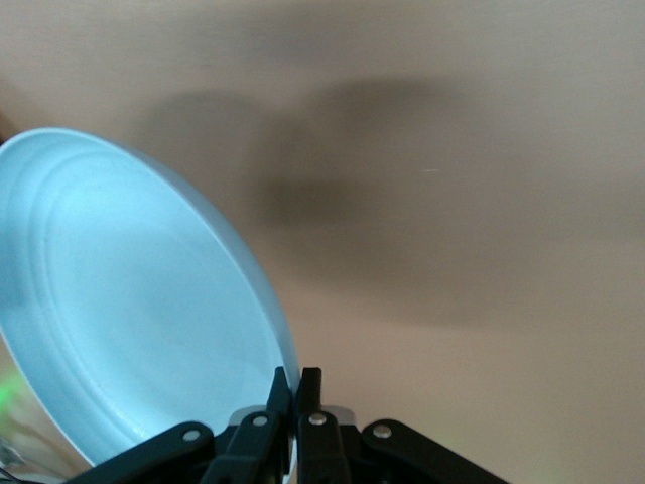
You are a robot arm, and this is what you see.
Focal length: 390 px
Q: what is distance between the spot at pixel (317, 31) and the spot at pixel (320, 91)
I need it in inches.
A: About 1.4 inches.
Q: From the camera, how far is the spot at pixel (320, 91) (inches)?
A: 10.5 inches from the camera.
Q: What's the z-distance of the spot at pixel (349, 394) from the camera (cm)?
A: The camera is 43.1 centimetres from the spot at pixel (349, 394).
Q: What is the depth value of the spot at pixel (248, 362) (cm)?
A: Approximately 18.7 centimetres.
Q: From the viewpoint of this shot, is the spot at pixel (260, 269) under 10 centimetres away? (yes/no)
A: no
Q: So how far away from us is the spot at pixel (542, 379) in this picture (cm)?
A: The camera is 35.3 centimetres from the spot at pixel (542, 379).
